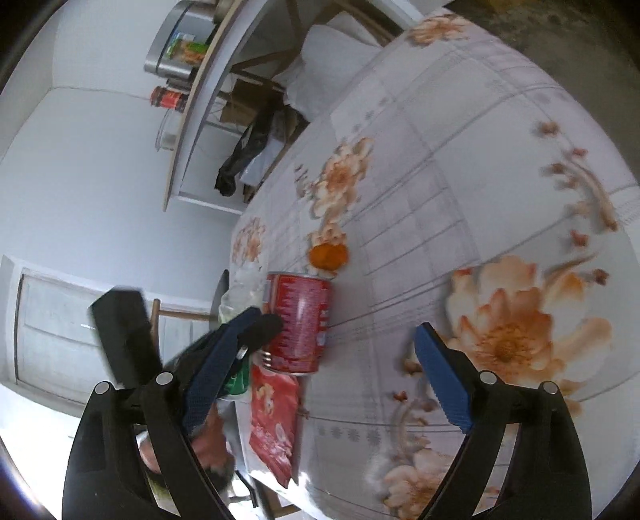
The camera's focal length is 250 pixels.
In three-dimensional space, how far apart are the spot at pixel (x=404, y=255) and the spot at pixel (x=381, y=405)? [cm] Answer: Estimated: 10.6 centimetres.
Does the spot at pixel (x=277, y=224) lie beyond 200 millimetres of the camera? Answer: yes
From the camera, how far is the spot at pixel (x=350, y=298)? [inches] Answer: 7.8 inches from the camera.
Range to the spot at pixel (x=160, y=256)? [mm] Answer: Roughly 1245 millimetres.
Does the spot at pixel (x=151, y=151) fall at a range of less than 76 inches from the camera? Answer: yes
